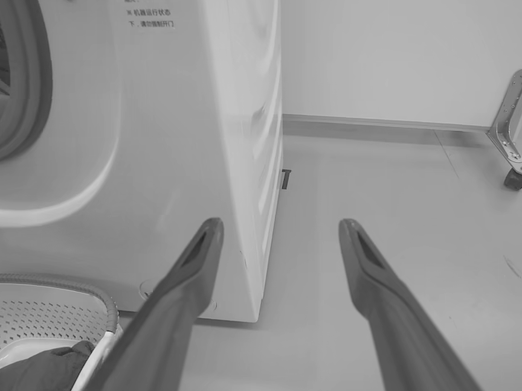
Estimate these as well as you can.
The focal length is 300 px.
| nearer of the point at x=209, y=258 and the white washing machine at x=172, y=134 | point at x=209, y=258 |
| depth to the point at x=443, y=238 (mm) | 570 |
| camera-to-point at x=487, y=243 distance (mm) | 549 |
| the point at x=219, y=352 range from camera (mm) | 422 |
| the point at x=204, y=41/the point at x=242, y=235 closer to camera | point at x=204, y=41 |
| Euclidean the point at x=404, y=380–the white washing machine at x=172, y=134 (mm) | 230 |
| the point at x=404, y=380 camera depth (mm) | 56 |
